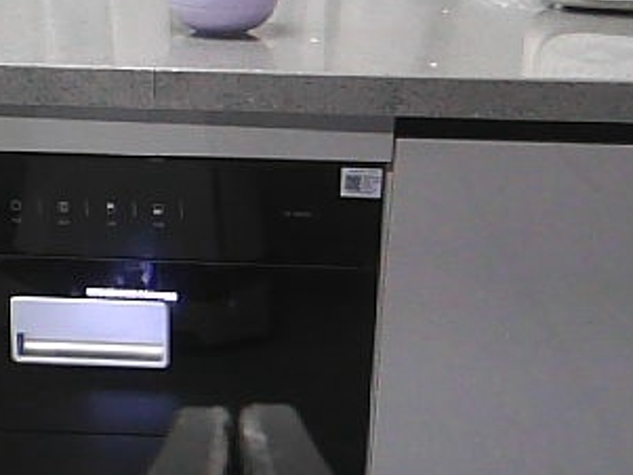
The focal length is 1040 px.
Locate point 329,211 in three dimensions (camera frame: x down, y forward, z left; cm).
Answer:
(-2.5, 102.1, -1.2)

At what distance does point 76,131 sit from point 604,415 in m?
0.603

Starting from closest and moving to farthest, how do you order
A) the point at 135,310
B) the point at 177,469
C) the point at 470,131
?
the point at 177,469, the point at 470,131, the point at 135,310

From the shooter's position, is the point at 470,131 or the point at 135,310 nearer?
the point at 470,131

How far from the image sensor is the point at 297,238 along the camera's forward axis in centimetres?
103.2

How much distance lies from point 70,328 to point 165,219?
0.519ft

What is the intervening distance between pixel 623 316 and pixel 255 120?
41.0 centimetres

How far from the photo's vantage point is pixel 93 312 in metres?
1.056

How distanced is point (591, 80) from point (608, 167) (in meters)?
0.088

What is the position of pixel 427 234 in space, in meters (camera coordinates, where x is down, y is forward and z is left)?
(-0.003, 1.026, -0.107)

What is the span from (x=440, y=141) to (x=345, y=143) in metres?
0.088

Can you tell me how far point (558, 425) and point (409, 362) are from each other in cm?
16.9

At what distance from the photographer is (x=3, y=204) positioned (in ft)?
3.319

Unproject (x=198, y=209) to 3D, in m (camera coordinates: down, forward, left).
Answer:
(-0.027, 1.018, 0.115)

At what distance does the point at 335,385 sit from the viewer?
109.1 cm

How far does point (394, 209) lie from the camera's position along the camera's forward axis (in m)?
1.016

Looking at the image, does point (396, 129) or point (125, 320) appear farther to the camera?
point (125, 320)

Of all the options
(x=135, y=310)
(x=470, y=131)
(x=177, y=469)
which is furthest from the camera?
(x=135, y=310)

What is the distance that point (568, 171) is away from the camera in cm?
100.1

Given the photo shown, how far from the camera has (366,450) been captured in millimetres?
1120

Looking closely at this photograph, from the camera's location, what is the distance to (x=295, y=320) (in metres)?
1.064

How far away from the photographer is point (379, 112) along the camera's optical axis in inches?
38.08
